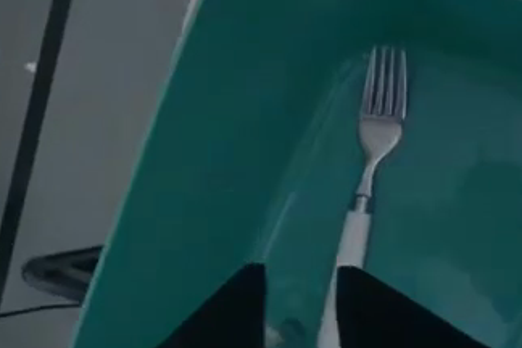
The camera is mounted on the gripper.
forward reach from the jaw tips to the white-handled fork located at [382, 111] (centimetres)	17.9
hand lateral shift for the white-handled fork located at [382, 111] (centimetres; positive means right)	5.3
